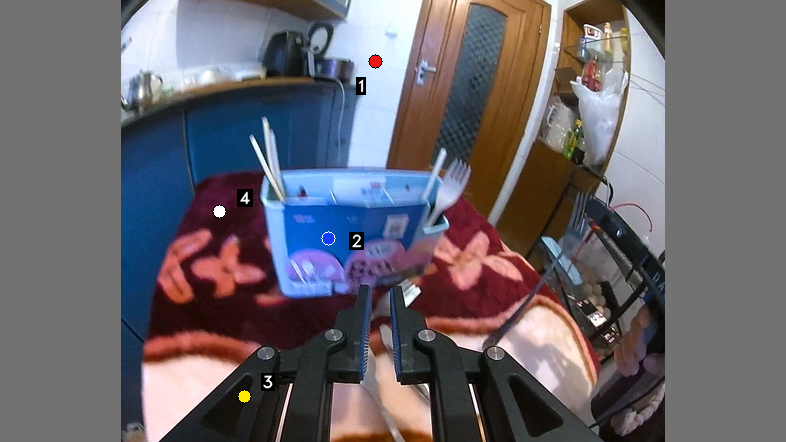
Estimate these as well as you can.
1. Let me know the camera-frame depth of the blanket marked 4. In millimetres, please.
281 millimetres
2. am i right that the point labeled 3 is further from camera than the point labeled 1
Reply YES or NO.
NO
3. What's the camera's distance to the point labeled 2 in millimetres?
177 millimetres
